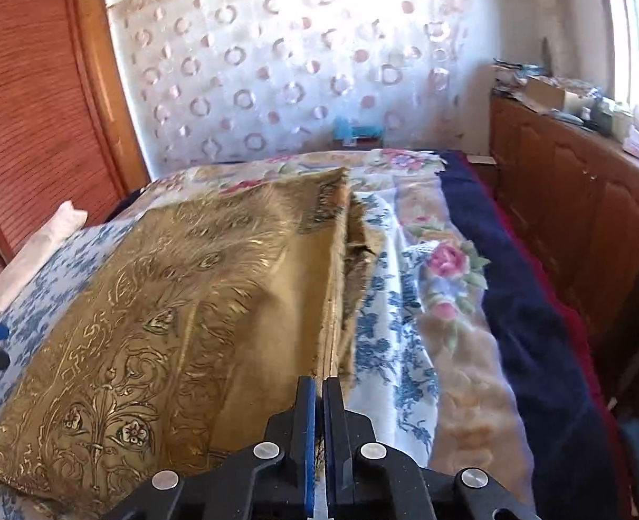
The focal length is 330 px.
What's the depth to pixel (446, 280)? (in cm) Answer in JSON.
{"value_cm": 61.4}
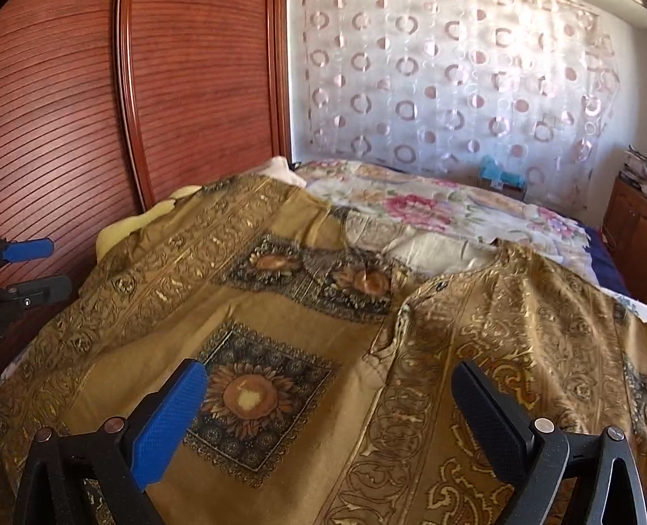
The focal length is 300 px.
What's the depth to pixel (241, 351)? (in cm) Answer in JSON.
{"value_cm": 20.5}
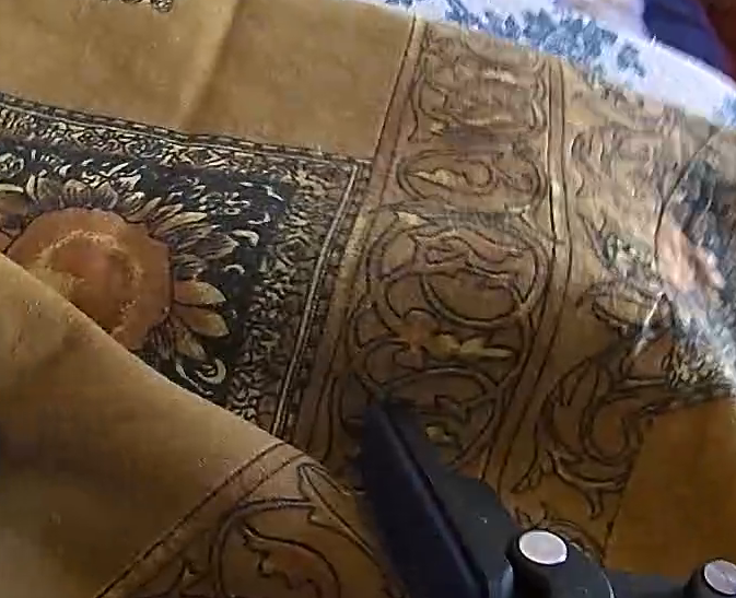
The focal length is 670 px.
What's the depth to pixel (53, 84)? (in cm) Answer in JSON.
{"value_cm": 15.3}
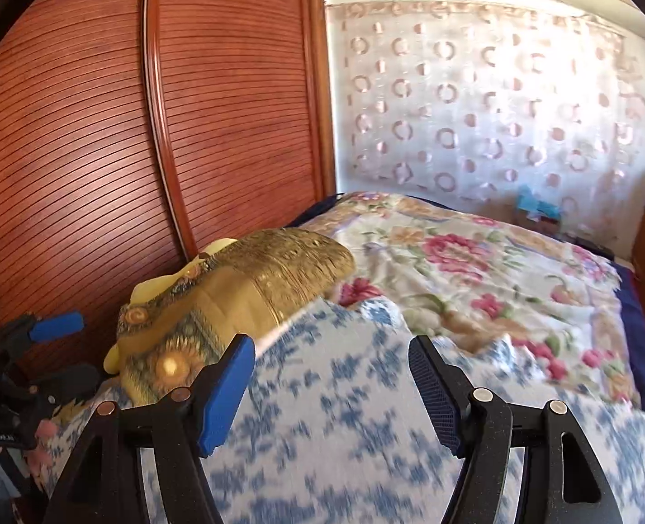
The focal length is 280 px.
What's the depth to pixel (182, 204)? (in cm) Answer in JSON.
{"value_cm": 73.5}
